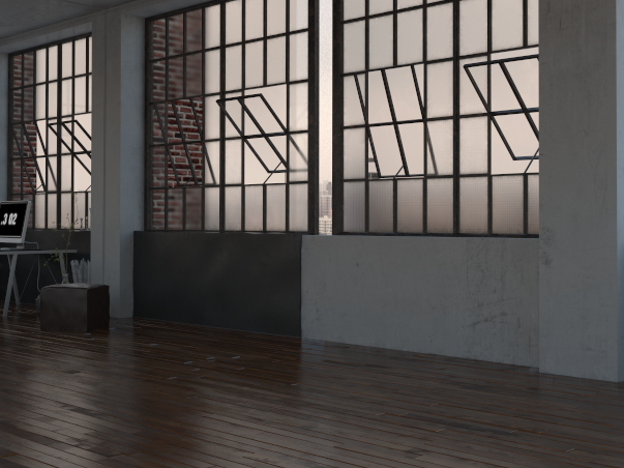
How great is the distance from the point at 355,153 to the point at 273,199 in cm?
108

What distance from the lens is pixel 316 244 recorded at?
7.83m

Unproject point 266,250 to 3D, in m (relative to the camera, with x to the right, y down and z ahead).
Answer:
(-0.41, 0.14, 8.27)

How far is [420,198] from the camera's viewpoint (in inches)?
283

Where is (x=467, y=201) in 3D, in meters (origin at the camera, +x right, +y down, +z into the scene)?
(1.17, -0.25, 6.88)

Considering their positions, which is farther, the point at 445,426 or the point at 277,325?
the point at 277,325

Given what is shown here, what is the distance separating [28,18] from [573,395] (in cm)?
761

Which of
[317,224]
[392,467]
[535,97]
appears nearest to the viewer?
[392,467]

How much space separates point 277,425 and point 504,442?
112 centimetres

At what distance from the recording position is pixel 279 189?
836 centimetres

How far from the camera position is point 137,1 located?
9394 mm

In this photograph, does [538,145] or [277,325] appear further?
[277,325]

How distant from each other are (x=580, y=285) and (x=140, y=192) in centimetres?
536

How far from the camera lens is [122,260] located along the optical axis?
381 inches

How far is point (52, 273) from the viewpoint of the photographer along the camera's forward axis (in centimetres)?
1094

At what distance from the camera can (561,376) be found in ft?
19.4

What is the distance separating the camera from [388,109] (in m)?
7.37

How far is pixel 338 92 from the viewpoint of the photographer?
778cm

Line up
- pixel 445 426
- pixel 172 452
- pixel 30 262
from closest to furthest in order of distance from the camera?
pixel 172 452, pixel 445 426, pixel 30 262

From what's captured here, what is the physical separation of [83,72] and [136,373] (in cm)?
557

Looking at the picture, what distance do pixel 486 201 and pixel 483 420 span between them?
248 centimetres

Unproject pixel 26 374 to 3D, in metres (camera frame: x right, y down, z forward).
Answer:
(-1.87, 0.92, 6.15)

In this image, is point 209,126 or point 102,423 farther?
point 209,126
